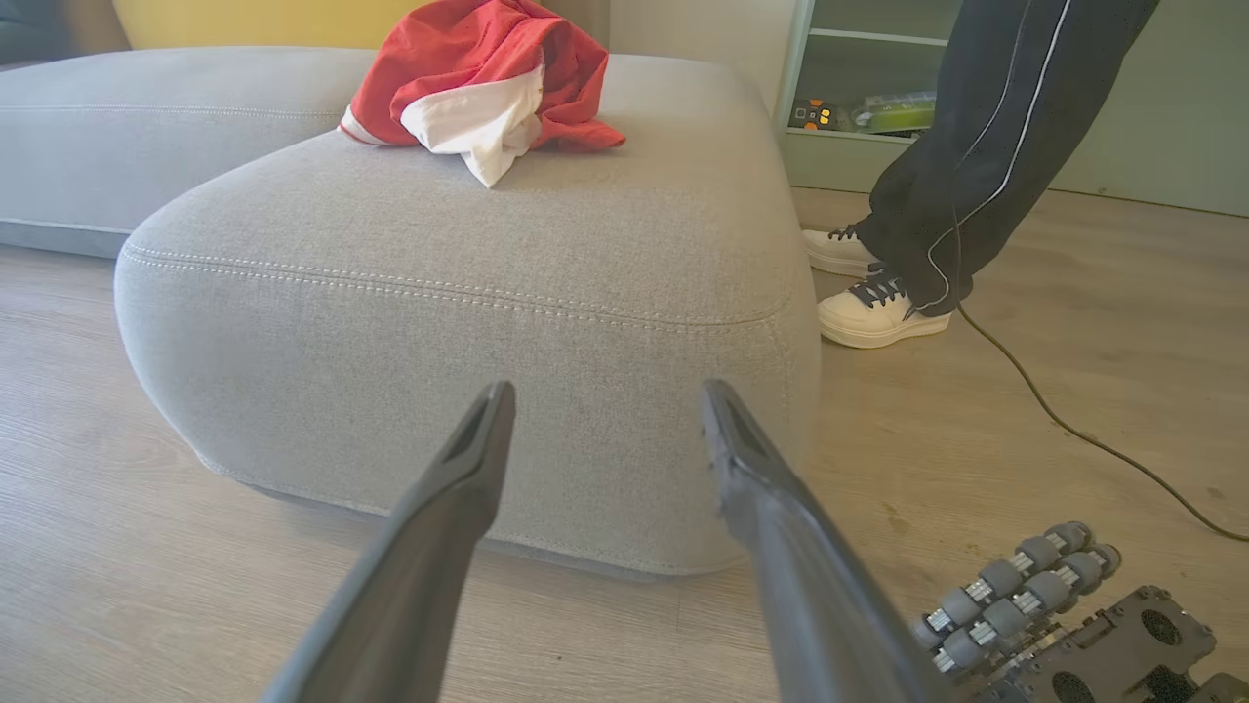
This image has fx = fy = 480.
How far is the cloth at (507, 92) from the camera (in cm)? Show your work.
Real size ~ 19.9 cm
Edge pixels: (381, 48), (614, 130)
Apparent size = sqrt((614 - 381)**2 + (130 - 48)**2) = 247 px
Distance = focal length * real size / apparent size = 480 * 19.9 / 247 = 38.7 cm
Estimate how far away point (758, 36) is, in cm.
136.9
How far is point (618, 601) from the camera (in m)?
0.479
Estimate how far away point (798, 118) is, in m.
1.449
